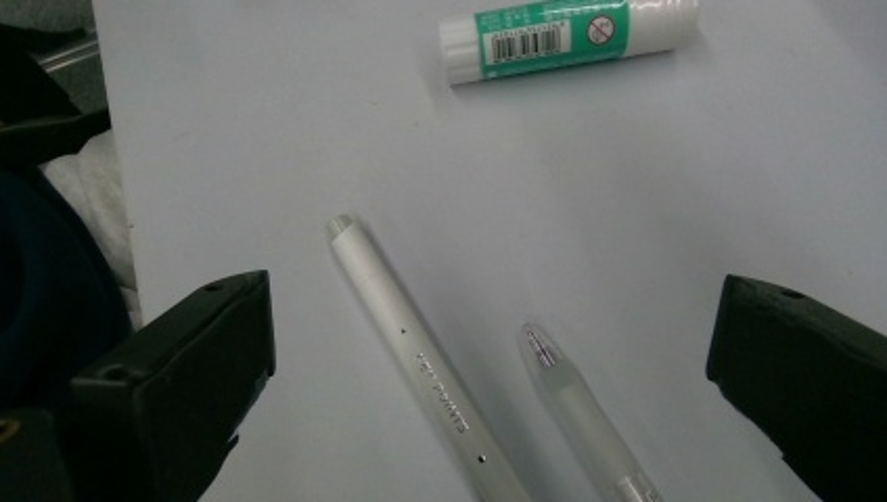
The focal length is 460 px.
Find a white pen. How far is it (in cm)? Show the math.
Pixel: (438, 390)
Edge pixels: (407, 375), (440, 354)
Apparent size = √((440 − 407)² + (375 − 354)²) = 39 px
Physical size ≈ 1.4 cm
Distance = focal length × physical size ÷ apparent size = 460 × 1.4 ÷ 39 = 16.5 cm
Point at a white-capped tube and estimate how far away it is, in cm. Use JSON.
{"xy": [542, 36], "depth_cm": 17.2}
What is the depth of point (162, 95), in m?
0.213
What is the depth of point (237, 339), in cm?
6.7
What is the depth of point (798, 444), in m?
0.071
